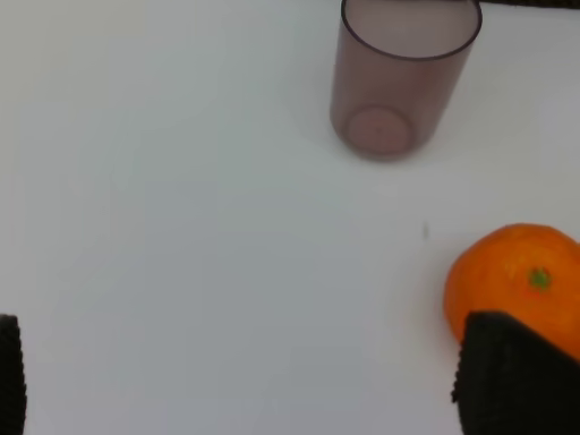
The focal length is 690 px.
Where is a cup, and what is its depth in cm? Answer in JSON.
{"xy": [404, 61], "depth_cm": 33.6}
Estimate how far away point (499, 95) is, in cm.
44.2
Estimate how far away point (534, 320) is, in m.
0.31
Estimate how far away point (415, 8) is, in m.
0.38
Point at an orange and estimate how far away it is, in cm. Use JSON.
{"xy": [515, 281], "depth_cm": 31.7}
